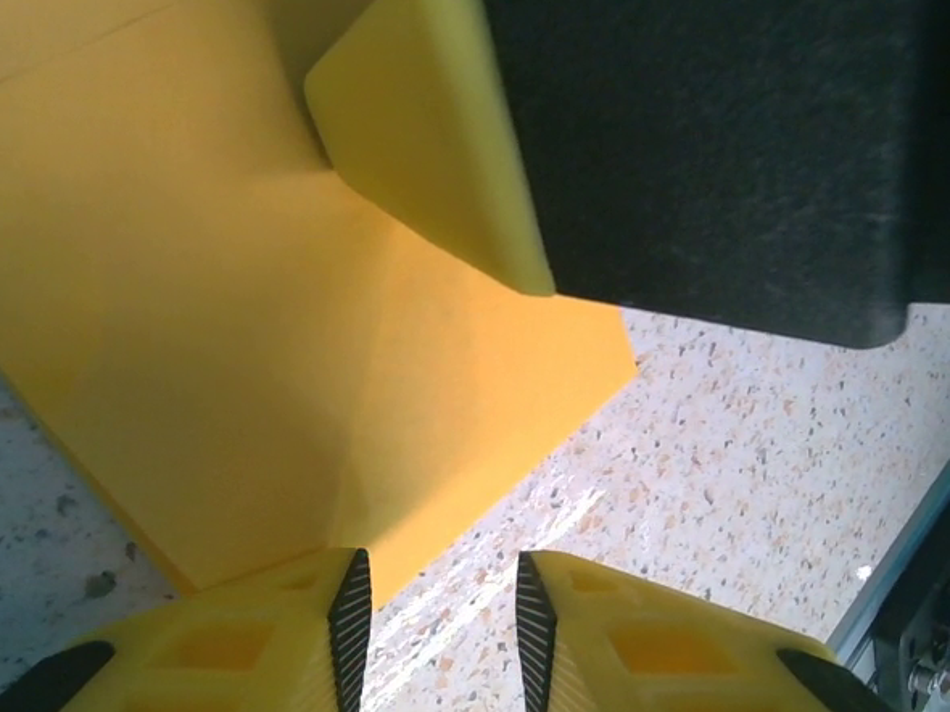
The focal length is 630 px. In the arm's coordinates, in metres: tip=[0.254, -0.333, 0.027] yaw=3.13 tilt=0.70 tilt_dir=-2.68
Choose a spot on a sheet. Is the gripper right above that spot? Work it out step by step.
Sheet: at (243, 318)
Where the gripper would land: (387, 540)
Offset right in the picture ≈ -0.022 m
Offset up in the picture ≈ 0.040 m
Picture right, in the arm's axes = (cos(yaw), sin(yaw)) = (cos(3.13), sin(3.13)) = (-1.000, 0.012)
Picture up, in the arm's axes = (-sin(yaw), cos(yaw)) = (-0.012, -1.000)
Move = offset right × picture right + offset up × picture up = -0.022 × (-1.000, 0.012) + 0.040 × (-0.012, -1.000) = (0.022, -0.040) m
Goal = tip + move = (0.254, -0.333) + (0.022, -0.040) = (0.276, -0.373) m
Length of the move = √(0.022² + (-0.040)²) = 0.046 m
Lined up (within 0.02 m)? 0.046 ≥ 0.02, so no
